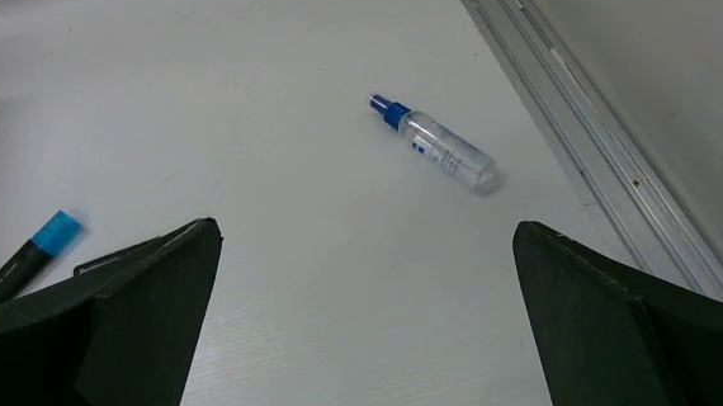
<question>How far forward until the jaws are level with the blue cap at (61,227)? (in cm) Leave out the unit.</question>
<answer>14.7</answer>
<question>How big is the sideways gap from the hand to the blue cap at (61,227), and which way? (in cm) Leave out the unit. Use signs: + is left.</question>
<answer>+25.5</answer>
